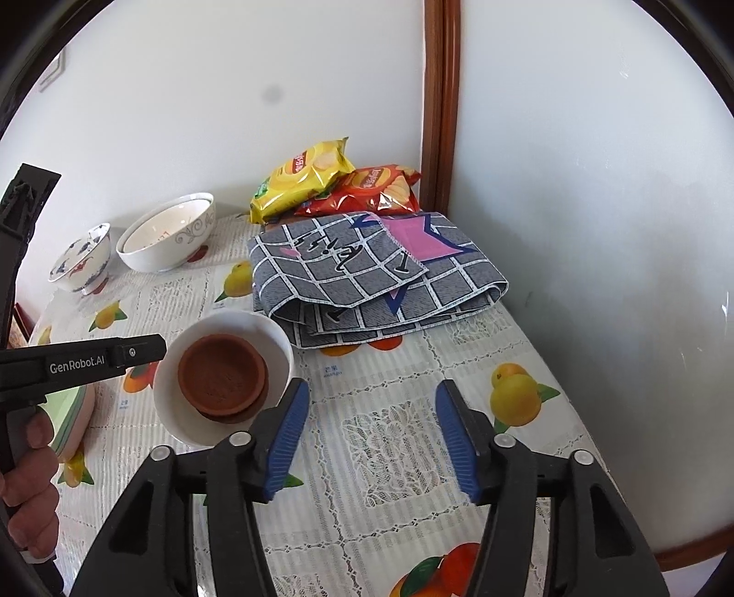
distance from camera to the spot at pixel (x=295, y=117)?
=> I'd say 42.2 centimetres.
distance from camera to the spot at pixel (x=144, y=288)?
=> I'd say 32.4 centimetres.
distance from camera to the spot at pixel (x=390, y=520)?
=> I'd say 16.3 centimetres.
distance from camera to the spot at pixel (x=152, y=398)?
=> I'd say 21.9 centimetres.
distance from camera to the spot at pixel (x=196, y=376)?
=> I'd say 18.6 centimetres.
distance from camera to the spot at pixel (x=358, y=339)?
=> I'd say 26.8 centimetres.
